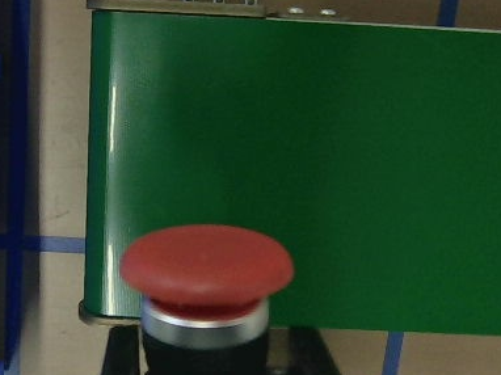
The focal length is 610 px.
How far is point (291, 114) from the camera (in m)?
0.286
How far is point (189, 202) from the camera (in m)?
0.294
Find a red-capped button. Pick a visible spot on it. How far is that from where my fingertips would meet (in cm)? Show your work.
Where the fingertips would meet: pixel (222, 360), depth: about 16.0 cm
Red-capped button: pixel (193, 268), depth: about 14.1 cm
Forward = object depth - fingertip depth = 14.1 - 16.0 = -1.9 cm
Right of the fingertips: about -0.8 cm
Down from the fingertips: about -2.8 cm
Total distance = sqrt(forward^2 + right^2 + down^2) = sqrt((-1.9)^2 + (-0.8)^2 + (-2.8)^2) = 3.5 cm
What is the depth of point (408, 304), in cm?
30.4
